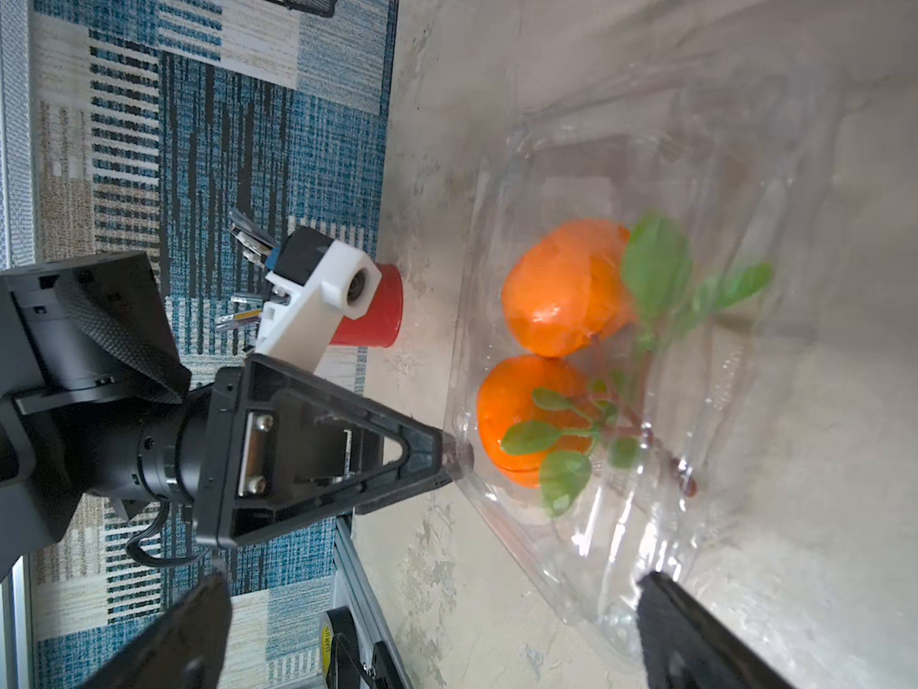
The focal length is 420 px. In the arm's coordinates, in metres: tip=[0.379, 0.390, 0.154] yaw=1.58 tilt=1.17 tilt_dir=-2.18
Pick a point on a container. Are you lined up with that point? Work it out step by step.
Container: at (652, 549)
Going straight down, the gripper lands at: (764, 520)
Error right in the image ≈ -0.047 m
Error up in the image ≈ -0.024 m
Image right, in the arm's axes = (cos(yaw), sin(yaw)) = (cos(1.58), sin(1.58)) = (-0.009, 1.000)
Image up, in the arm's axes = (-sin(yaw), cos(yaw)) = (-1.000, -0.009)
Move = error right × image right + error up × image up = -0.047 × (-0.009, 1.000) + (-0.024) × (-1.000, -0.009) = (0.024, -0.047) m
New position = tip + move = (0.379, 0.390) + (0.024, -0.047) = (0.403, 0.343) m
Length of the move = √(0.024² + (-0.047)²) = 0.053 m
Lined up (within 0.02 m)? 0.053 ≥ 0.02, so no
